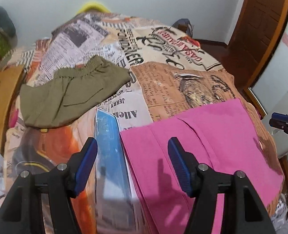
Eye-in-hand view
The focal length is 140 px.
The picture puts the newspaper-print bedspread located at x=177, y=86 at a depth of three hundred twenty-five millimetres.
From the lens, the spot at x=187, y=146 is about one hundred ninety millimetres away.
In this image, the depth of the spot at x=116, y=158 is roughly one hundred ninety-two millimetres.
